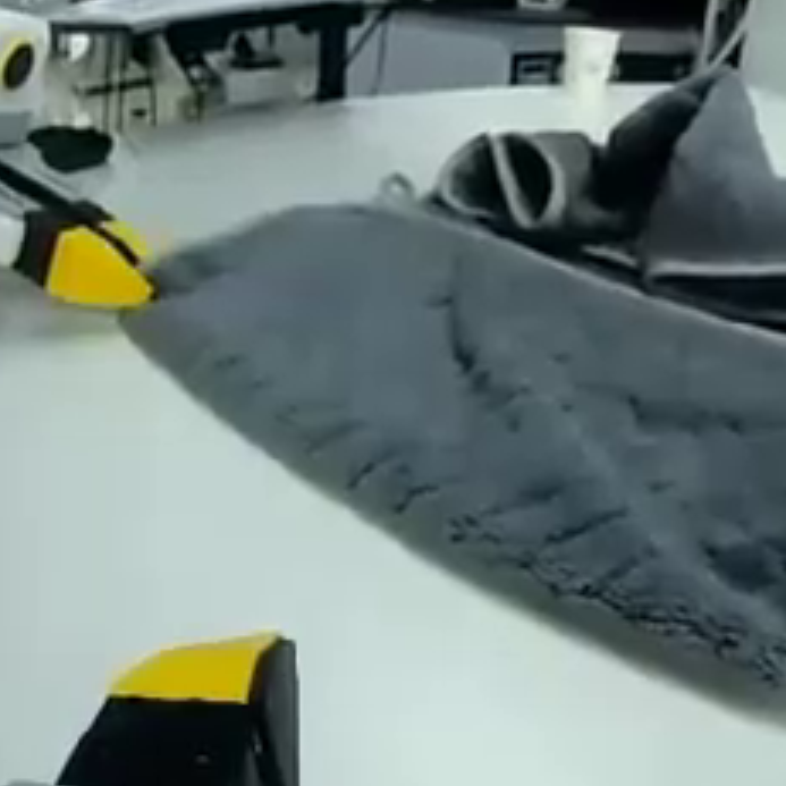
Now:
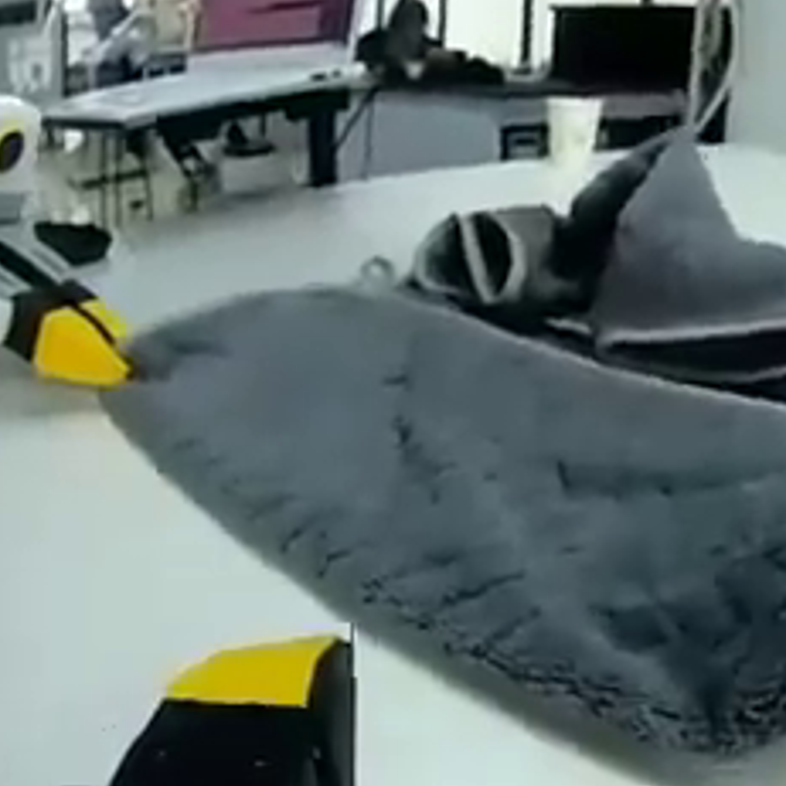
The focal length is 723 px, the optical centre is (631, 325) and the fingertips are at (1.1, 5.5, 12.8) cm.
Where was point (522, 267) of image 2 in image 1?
[562, 193]
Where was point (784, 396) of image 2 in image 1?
out of view
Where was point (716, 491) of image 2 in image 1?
[778, 432]
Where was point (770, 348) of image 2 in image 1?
out of view
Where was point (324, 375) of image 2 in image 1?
[363, 296]
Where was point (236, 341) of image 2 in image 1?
[264, 259]
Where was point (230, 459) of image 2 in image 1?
[276, 383]
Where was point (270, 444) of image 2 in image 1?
[316, 367]
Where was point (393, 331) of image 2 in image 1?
[434, 252]
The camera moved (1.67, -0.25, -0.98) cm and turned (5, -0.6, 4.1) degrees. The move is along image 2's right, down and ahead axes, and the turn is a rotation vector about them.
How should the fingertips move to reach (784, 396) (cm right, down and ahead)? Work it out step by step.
Same point in image 1: out of view, so can't triangulate
Depth ≈ 29.4 cm
Right of the camera = (x - centre x) * depth / focal length = (784 - 631) * 29.4 / 723 = 6.2 cm
Down from the camera = (y - centre y) * depth / focal length = (396 - 325) * 29.4 / 723 = 2.9 cm
Offset = (right, down, depth) - fingertips = (6.2, 2.9, 29.4) - (1.1, 5.5, 12.8) = (5.1, -2.6, 16.6) cm
Would closing now pinch that exact spot? no
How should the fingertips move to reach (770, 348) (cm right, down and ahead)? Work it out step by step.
Same point in image 1: out of view, so can't triangulate
Depth ≈ 30.3 cm
Right of the camera = (x - centre x) * depth / focal length = (770 - 631) * 30.3 / 723 = 5.8 cm
Down from the camera = (y - centre y) * depth / focal length = (348 - 325) * 30.3 / 723 = 1.0 cm
Offset = (right, down, depth) - fingertips = (5.8, 1.0, 30.3) - (1.1, 5.5, 12.8) = (4.7, -4.5, 17.5) cm
Would closing now pinch that exact spot? no
